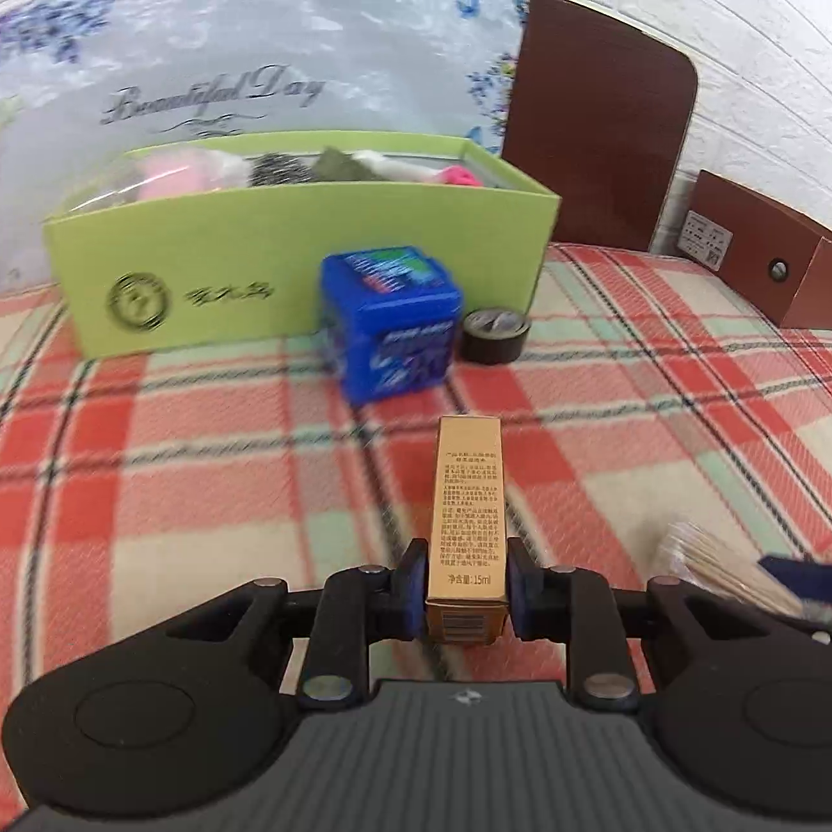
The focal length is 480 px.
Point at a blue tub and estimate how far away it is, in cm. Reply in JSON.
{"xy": [391, 320], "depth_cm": 19.6}
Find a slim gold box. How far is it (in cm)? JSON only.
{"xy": [469, 512], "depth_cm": 14.1}
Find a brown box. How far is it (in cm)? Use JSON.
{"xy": [788, 269], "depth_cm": 37.6}
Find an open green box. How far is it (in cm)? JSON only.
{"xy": [308, 256], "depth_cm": 21.8}
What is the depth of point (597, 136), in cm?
37.3
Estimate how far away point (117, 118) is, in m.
0.218
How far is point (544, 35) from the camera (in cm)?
29.0
